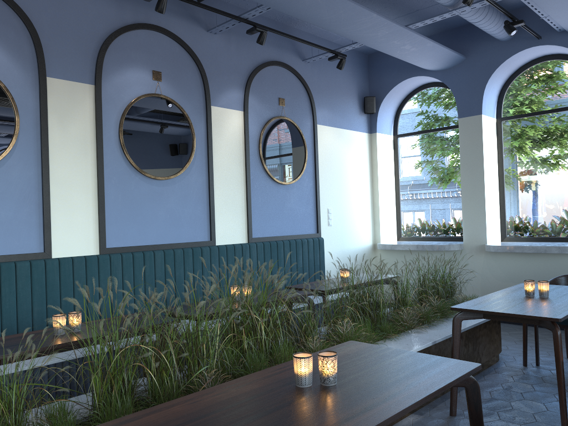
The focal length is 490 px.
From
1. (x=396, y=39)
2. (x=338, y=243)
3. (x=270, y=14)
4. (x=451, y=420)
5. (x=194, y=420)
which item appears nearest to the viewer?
(x=194, y=420)

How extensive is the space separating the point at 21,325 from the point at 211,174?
233 cm

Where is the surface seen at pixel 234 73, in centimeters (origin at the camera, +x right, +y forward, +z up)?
(-56, 565, 160)

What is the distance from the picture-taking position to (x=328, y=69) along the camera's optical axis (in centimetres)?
688

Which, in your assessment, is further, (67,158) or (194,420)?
(67,158)

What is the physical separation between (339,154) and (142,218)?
3.24 metres

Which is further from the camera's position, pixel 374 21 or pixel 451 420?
pixel 374 21

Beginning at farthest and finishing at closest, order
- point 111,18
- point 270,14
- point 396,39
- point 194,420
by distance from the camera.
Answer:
1. point 270,14
2. point 396,39
3. point 111,18
4. point 194,420

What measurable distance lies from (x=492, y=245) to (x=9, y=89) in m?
5.39

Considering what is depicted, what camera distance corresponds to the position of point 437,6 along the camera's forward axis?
590 cm

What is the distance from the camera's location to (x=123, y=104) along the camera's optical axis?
4646 millimetres

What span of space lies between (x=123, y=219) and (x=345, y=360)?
9.89 feet

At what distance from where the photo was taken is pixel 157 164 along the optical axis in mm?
4865

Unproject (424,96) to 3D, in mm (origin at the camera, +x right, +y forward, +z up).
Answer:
(2140, 7488, 1777)

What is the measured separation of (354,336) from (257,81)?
11.9ft

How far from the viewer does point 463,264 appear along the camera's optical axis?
21.6ft

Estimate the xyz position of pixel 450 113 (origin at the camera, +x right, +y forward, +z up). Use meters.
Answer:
(2.44, 7.20, 1.45)

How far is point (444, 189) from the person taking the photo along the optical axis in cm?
729

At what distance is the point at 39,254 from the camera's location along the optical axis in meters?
4.03

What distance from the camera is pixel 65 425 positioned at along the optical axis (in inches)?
78.5

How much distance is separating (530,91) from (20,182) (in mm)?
6049

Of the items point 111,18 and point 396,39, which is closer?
point 111,18

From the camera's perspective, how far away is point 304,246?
6.29 meters
